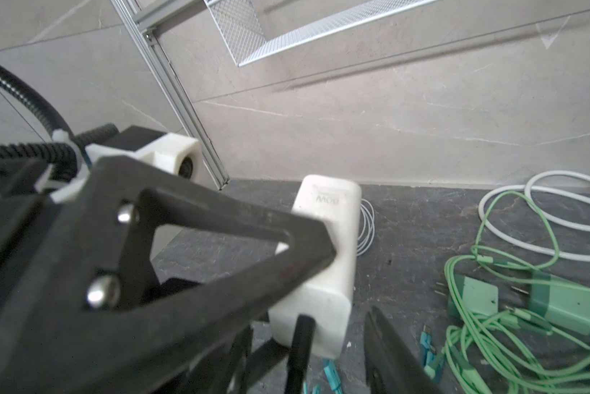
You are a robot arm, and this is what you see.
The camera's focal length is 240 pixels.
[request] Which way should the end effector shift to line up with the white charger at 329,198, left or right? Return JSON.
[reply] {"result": "right"}
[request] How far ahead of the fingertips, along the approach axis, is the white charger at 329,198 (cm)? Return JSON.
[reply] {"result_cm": 3.4}
